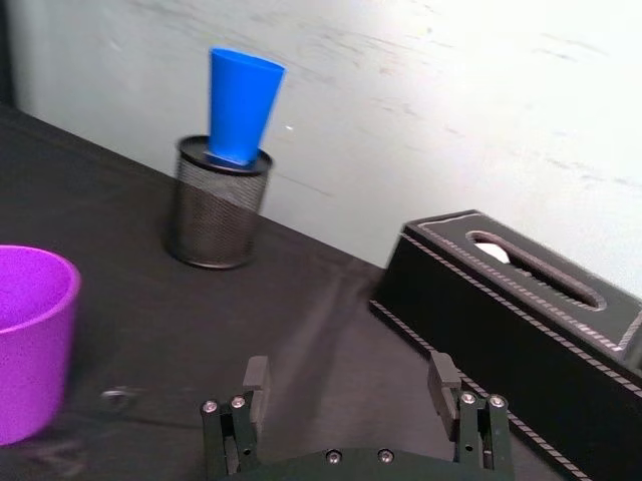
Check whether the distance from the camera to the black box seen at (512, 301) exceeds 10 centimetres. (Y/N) Y
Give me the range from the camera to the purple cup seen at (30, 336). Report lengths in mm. 153 millimetres
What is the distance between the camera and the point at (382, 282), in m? 0.352 metres
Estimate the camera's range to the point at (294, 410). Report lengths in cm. 25.2 centimetres
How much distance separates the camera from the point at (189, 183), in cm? 32.7 centimetres
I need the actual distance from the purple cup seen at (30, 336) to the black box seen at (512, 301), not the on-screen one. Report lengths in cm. 27.2 centimetres
